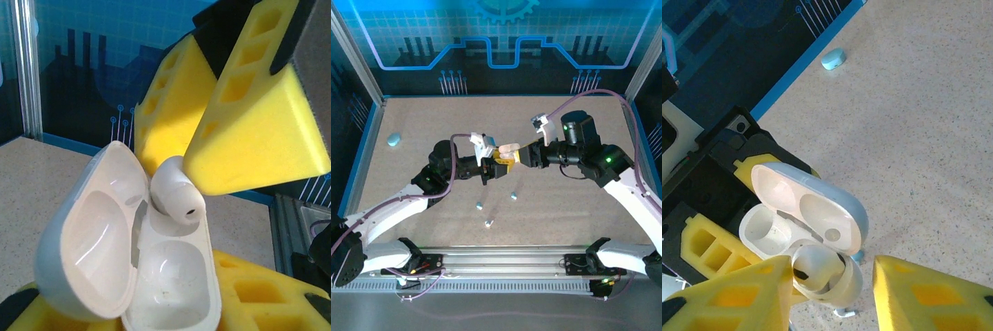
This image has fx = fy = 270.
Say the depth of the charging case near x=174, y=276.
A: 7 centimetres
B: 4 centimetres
A
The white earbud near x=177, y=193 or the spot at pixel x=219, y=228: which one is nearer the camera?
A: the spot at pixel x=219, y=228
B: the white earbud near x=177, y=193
B
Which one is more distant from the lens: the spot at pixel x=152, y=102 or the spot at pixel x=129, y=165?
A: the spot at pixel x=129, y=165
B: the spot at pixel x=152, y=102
B
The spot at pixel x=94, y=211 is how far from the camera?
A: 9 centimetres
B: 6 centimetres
B
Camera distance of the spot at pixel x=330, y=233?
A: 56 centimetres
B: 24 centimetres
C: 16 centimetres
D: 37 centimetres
D
